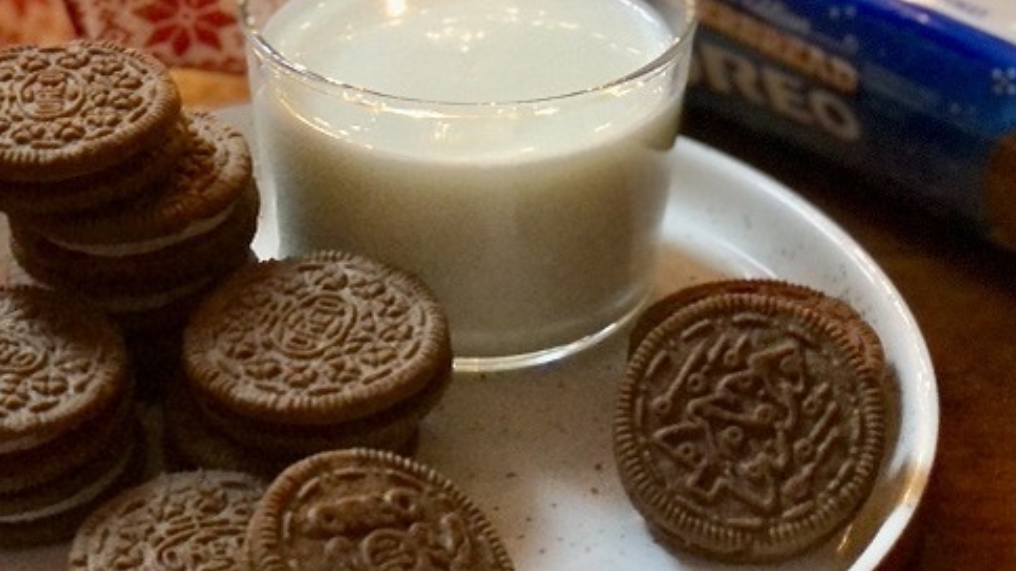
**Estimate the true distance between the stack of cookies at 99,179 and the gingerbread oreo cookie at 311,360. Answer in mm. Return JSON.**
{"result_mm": 47}

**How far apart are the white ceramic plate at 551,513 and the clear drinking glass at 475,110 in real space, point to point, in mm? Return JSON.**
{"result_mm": 71}

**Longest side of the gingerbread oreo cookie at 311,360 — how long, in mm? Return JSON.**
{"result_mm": 48}

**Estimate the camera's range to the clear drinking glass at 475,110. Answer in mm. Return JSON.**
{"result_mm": 435}

